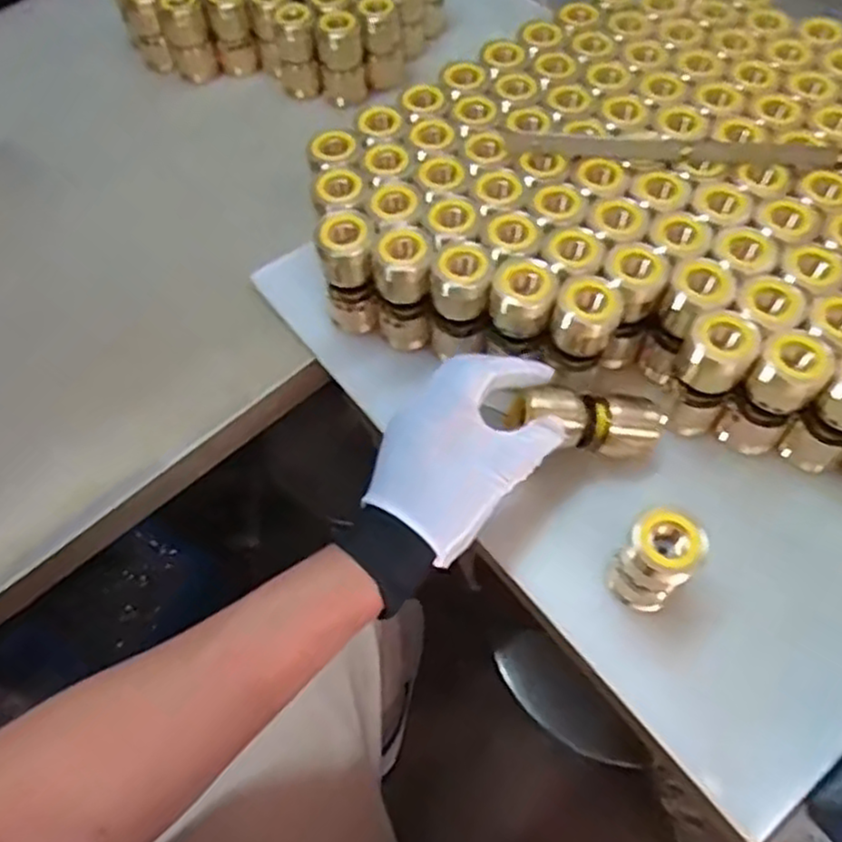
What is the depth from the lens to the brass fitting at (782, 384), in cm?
46.1
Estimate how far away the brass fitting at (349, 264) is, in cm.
52.0
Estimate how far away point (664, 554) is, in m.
0.40
